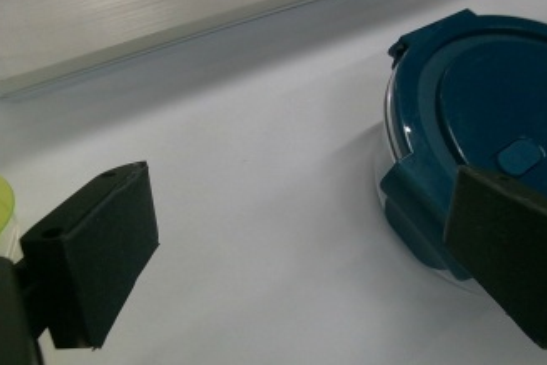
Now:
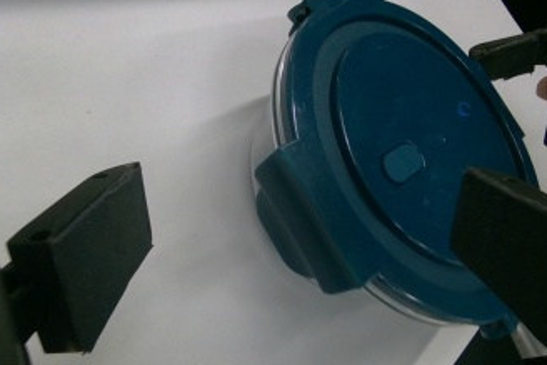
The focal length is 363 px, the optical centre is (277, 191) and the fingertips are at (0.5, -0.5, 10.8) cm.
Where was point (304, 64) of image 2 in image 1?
[408, 90]
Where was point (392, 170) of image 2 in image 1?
[508, 165]
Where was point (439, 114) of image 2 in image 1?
out of view
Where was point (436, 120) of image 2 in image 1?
out of view
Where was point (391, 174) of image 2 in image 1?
[507, 168]
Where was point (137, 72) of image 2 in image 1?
[274, 124]
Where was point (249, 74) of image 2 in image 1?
[362, 107]
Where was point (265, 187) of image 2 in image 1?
[391, 196]
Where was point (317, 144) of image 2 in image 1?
[430, 153]
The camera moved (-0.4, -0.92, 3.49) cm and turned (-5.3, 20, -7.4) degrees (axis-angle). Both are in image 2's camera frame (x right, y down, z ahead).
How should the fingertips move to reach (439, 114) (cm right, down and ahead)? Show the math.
Match in image 1: out of view, so can't triangulate
Estimated depth ≈ 16.1 cm
Right of the camera = (x − centre x) × depth / focal length = (439 − 277) × 16.1 / 363 = 7.2 cm
Down from the camera = (y − centre y) × depth / focal length = (114 − 191) × 16.1 / 363 = -3.4 cm
Offset = (right, down, depth) − fingertips = (7.2, -3.4, 16.1) − (0.5, -0.5, 10.8) = (6.7, -2.9, 5.3) cm
Between the fingers? no
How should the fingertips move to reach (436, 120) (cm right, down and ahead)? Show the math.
Match in image 1: out of view, so can't triangulate
Estimated depth ≈ 15.8 cm
Right of the camera = (x − centre x) × depth / focal length = (436 − 277) × 15.8 / 363 = 6.9 cm
Down from the camera = (y − centre y) × depth / focal length = (120 − 191) × 15.8 / 363 = -3.1 cm
Offset = (right, down, depth) − fingertips = (6.9, -3.1, 15.8) − (0.5, -0.5, 10.8) = (6.4, -2.6, 5.0) cm
Between the fingers? no
